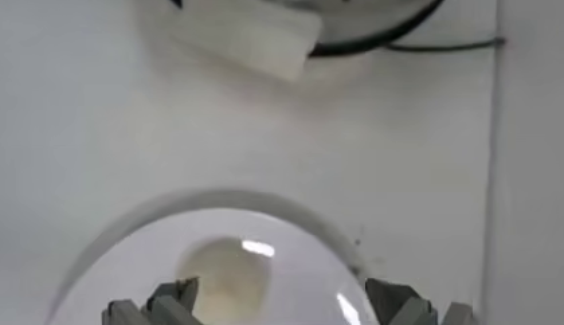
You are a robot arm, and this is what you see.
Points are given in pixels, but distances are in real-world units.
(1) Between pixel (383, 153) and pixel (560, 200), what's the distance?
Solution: 22.4cm
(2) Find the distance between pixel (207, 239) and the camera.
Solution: 40.7cm
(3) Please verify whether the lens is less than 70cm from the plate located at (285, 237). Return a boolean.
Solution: true
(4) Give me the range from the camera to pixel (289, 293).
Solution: 41.9cm
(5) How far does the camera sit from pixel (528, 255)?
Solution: 49.8cm
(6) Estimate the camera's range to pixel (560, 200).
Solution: 52.0cm
